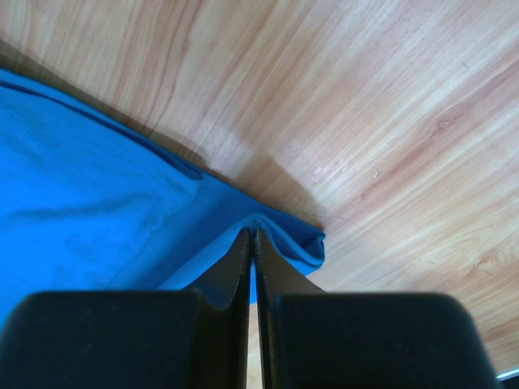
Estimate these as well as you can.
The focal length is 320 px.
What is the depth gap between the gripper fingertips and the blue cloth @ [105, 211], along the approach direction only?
roughly 1.4 inches
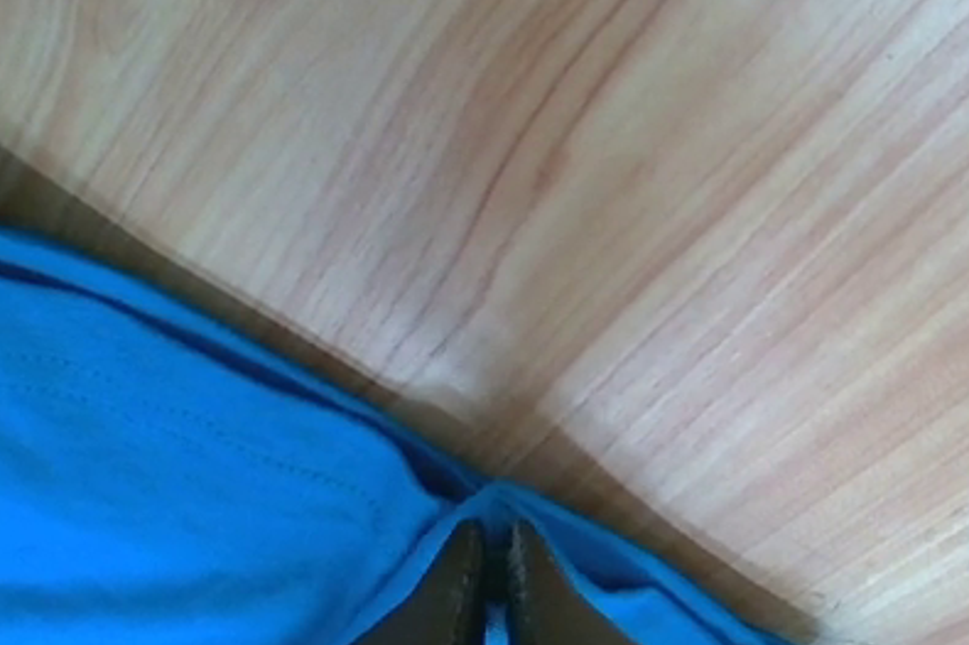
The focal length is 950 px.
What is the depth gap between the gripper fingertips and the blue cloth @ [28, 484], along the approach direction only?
roughly 0.7 inches
